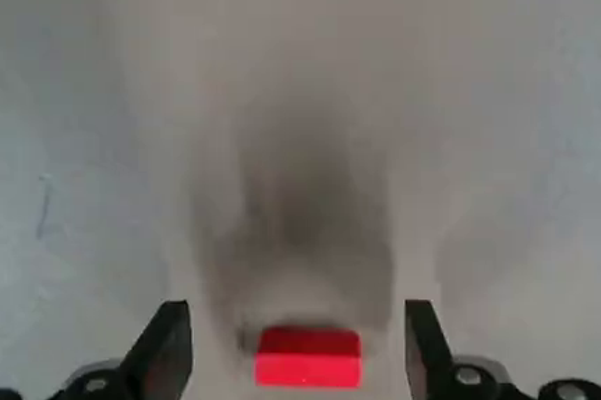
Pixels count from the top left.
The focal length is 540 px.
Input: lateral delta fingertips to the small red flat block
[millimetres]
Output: I'd say 2 mm right.
